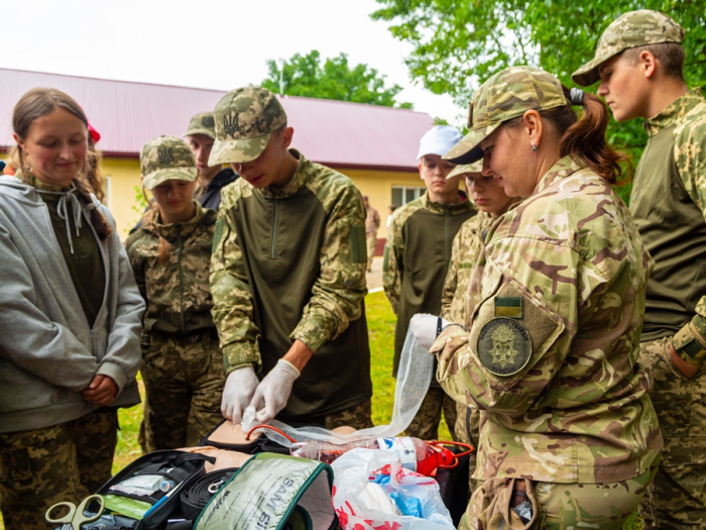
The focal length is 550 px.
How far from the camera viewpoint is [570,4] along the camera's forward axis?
13.9 feet

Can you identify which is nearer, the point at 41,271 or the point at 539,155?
the point at 539,155

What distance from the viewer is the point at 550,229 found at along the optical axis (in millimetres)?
1186

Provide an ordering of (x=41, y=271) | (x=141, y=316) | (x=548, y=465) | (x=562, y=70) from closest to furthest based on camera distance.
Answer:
(x=548, y=465)
(x=41, y=271)
(x=141, y=316)
(x=562, y=70)

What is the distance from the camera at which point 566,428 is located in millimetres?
1235

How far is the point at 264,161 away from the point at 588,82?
1412mm

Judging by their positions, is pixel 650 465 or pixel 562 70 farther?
pixel 562 70

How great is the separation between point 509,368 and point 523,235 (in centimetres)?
29

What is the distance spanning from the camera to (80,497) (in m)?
2.13

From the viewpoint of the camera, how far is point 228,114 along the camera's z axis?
214cm

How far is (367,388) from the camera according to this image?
246 centimetres

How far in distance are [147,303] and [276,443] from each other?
134cm

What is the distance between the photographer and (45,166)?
2.18 metres

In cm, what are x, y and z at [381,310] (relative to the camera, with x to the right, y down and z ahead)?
(46, 72, 879)

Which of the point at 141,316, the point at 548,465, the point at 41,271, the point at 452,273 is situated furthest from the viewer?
the point at 452,273

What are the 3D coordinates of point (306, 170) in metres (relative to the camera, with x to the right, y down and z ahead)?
(-0.20, -0.41, 2.39)

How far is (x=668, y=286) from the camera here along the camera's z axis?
205 cm

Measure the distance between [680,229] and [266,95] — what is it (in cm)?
166

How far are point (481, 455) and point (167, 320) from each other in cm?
180

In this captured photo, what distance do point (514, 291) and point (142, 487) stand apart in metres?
1.01

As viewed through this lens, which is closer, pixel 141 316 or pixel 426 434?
pixel 141 316

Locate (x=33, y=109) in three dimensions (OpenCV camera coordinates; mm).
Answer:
(-1241, -604, 2141)

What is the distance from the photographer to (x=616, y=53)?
2178mm
